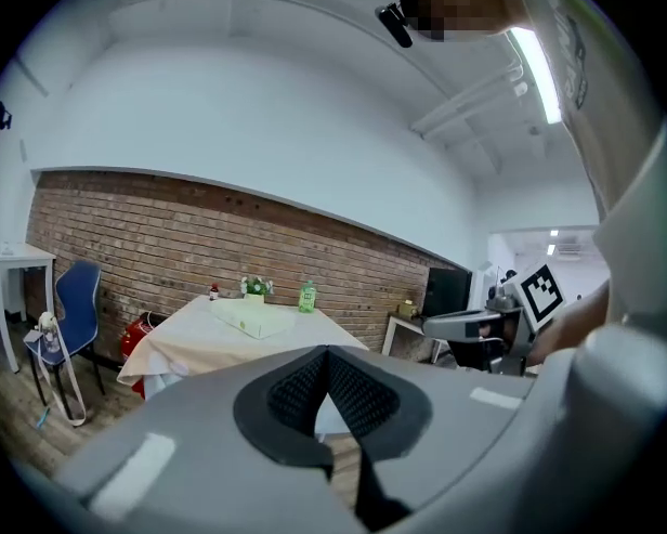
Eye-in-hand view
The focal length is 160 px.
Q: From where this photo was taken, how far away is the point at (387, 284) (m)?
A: It's 1.48 m away.
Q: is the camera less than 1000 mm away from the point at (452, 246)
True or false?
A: false
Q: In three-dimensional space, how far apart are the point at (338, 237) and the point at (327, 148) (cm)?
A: It's about 66 cm.
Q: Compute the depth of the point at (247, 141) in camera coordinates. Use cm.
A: 78 cm, roughly.
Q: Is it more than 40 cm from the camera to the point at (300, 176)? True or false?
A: true
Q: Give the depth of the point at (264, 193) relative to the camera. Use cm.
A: The camera is 87 cm from the point at (264, 193).
